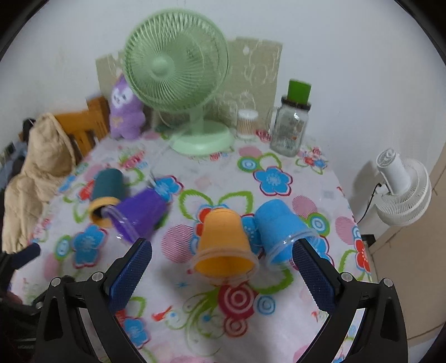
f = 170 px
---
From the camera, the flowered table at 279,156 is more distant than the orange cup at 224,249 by 0.245 m.
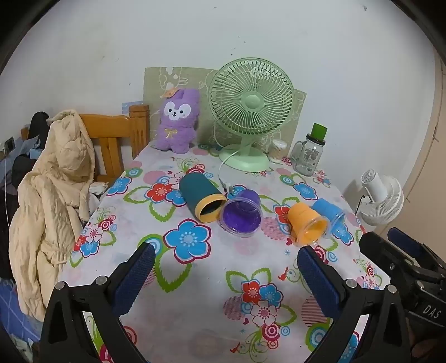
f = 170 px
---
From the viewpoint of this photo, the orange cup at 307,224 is 0.288 m away.
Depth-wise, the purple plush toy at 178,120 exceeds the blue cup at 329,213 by 0.180 m.
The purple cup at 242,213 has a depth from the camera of 0.362 m.
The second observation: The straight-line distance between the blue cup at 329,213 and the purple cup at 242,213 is 0.189 m.
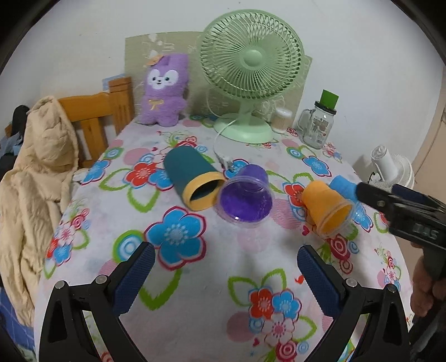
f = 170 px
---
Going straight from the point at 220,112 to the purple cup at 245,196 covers 0.373 m.
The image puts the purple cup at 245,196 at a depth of 0.280 m.
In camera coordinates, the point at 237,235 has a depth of 0.233 m.
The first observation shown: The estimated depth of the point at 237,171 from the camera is 0.359 m.
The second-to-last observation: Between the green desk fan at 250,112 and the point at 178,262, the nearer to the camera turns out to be the point at 178,262.
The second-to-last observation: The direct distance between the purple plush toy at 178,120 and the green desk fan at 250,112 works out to 0.237 m.
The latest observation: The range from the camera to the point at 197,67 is 0.407 m.
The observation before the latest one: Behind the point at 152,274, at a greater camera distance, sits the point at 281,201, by 0.200 m.
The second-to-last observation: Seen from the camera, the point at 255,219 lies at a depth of 0.334 m.
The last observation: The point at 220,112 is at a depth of 0.526 m.
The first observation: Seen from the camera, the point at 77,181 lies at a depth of 0.327 m.
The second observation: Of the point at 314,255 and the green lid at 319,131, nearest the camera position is the point at 314,255.
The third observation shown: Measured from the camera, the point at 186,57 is 0.367 m away.
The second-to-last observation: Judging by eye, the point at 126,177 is 0.401 m from the camera.
